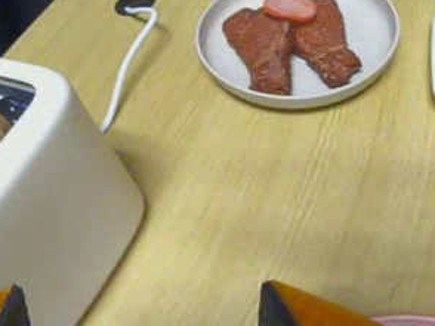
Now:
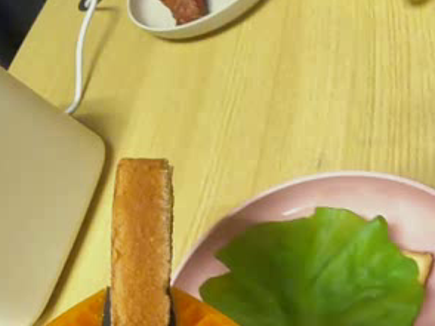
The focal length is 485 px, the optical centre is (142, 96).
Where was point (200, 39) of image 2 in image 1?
[277, 112]
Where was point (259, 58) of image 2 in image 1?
[344, 158]
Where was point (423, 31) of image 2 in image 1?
out of view
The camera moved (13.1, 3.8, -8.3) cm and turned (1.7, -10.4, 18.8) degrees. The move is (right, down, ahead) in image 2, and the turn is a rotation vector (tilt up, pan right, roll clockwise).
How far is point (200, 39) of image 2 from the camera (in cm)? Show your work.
Match in image 1: (277, 112)
Lens distortion: too large to triangulate
Depth ~ 46.6 cm
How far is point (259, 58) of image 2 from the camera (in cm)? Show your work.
Match in image 1: (344, 158)
Lens distortion: too large to triangulate
Depth ~ 40.0 cm
